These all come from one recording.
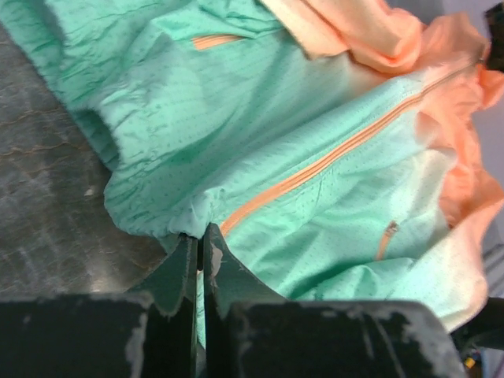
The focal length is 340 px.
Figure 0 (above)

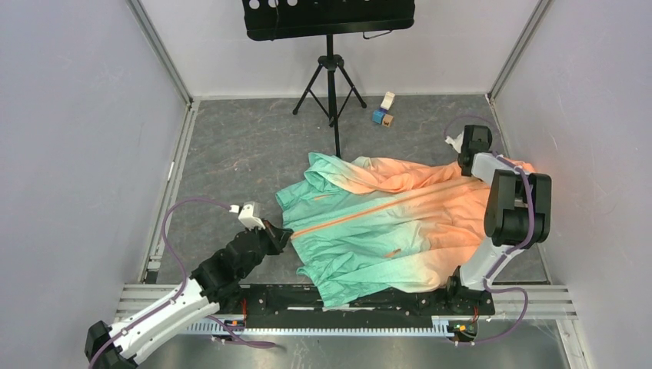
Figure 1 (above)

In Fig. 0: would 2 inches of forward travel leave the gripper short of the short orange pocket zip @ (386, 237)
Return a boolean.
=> True
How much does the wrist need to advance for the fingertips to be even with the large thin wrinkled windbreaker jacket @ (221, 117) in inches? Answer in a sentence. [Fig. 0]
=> The along-axis distance from the fingertips to the large thin wrinkled windbreaker jacket @ (221, 117) works out to 4.4 inches.
